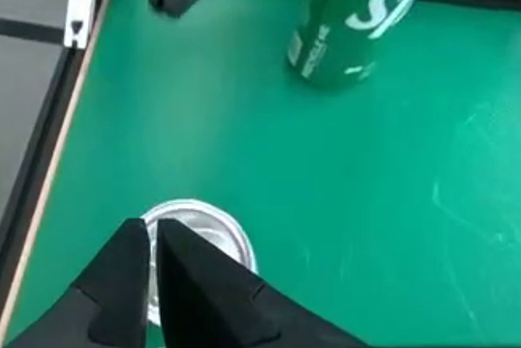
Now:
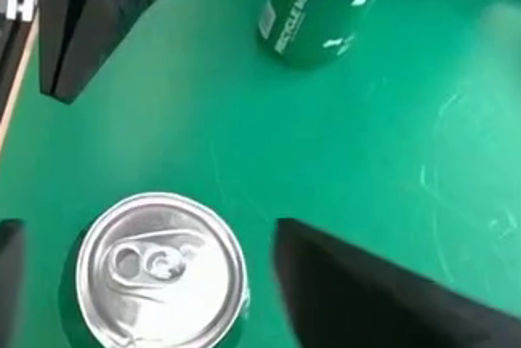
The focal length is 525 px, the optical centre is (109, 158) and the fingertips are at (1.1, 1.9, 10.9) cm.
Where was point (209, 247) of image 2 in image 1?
[226, 243]
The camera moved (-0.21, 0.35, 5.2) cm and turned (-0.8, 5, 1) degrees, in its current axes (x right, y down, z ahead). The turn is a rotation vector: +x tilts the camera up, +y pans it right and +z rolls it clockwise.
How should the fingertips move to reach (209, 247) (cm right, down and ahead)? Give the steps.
In image 1: (226, 243)
Lens distortion: small
With the camera's turn undone = (226, 243) rotated by (0.8, -5, -1) degrees = (180, 233)
Shift in x = 180 - 209 = -29 px
Pixels from centre = 180 - 109 = 71 px
Depth = (focal length · move right - pixels from centre · move ahead) / shift = (525 · (-0.21) - 71 · 5.2) / (-29) = (-110.25 - 369.2) / (-29) = -479.45 / (-29) = 16.5 cm
Right of the camera = (x - centre x) · depth / focal length = (209 - 109) · 16.5 / 525 = 3.1 cm
Down from the camera = (y - centre y) · depth / focal length = (247 - 158) · 16.5 / 525 = 2.8 cm
From the fingertips = (right, down, depth) - fingertips = (3.1, 2.8, 16.5) - (1.1, 1.9, 10.9) = (2.0, 0.9, 5.6) cm
Would closing now pinch that exact spot? no
